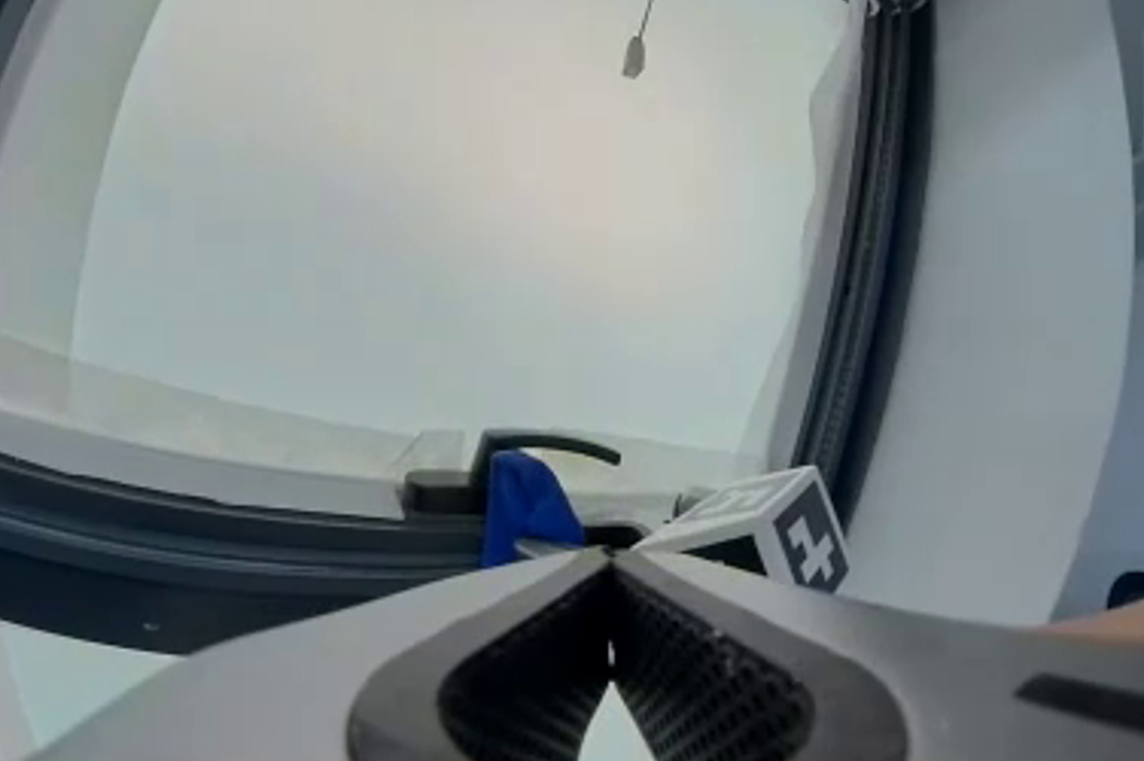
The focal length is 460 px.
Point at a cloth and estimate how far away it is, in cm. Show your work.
Location: (524, 497)
Opposite edges: (484, 511), (568, 493)
Size in pixels = sqrt((568 - 484)^2 + (511 - 493)^2) = 86 px
Real size ≈ 5.8 cm
Distance from the camera = focal length * real size / size in pixels = 460 * 5.8 / 86 = 31.0 cm
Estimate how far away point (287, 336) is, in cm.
26.8
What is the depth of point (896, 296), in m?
0.52
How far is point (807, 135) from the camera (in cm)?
53.6
